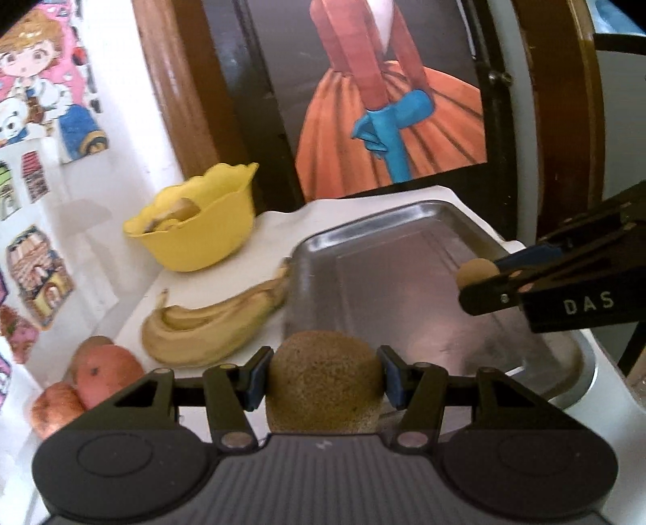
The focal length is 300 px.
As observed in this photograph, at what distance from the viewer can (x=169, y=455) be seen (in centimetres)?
4.9

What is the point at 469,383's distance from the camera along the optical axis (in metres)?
0.087

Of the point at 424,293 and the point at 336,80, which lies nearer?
the point at 424,293

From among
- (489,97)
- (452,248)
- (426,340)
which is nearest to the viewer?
(426,340)

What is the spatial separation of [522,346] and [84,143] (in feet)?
1.866

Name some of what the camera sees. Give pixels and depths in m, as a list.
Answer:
- kiwi [325, 380]: 0.112 m

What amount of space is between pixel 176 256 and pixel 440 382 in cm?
37.5

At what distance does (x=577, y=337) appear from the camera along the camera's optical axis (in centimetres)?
14.3

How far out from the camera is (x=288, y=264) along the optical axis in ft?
1.120

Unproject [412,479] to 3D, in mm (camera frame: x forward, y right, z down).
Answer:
(46, 16, 38)

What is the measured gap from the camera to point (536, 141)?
0.691 metres

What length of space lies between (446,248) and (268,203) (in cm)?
56.7

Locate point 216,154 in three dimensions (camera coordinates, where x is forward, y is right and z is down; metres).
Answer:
(0.479, -0.195, -0.224)

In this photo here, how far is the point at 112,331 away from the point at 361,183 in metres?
0.685

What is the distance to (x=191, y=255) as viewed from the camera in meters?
0.375

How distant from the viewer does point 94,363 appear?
194mm

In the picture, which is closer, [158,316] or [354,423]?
[354,423]

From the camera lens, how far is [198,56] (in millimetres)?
430
